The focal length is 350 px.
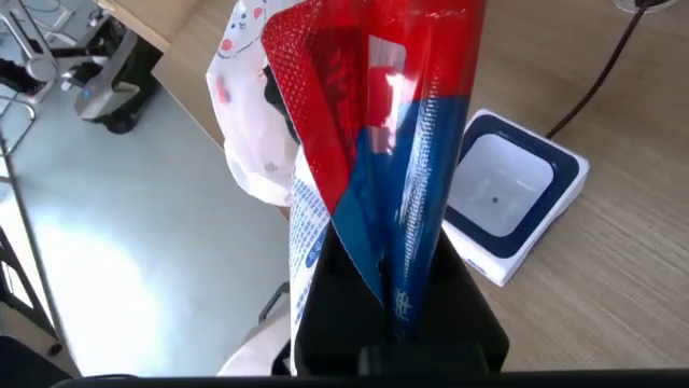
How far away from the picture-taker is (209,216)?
144.6cm

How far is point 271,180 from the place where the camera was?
0.327m

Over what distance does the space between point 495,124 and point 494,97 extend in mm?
93

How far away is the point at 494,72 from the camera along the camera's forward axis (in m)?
0.358

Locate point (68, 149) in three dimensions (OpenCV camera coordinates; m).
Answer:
(-1.649, -0.250, 2.063)

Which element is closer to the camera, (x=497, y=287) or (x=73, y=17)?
(x=497, y=287)

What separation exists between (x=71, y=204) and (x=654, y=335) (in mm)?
2344

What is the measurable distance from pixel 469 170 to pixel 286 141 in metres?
0.214

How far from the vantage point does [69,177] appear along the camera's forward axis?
6.431 ft

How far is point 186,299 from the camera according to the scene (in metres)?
1.359

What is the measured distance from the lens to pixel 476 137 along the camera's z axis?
28.1 centimetres

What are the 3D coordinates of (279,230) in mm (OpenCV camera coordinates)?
(-241, 143, 1293)

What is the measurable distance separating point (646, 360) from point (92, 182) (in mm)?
2253

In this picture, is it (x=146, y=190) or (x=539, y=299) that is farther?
(x=146, y=190)

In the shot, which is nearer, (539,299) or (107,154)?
(539,299)

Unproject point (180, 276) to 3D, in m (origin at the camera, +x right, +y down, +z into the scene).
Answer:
(-0.664, 0.344, 1.406)

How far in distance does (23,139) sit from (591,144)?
3.150 metres

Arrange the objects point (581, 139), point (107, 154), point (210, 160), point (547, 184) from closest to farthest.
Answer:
point (547, 184) → point (581, 139) → point (210, 160) → point (107, 154)

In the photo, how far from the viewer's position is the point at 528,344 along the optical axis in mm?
280

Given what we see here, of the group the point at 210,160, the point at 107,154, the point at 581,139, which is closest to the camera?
the point at 581,139

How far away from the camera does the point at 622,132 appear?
0.294 m

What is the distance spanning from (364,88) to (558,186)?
23.0 cm

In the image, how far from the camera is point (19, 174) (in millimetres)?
2197
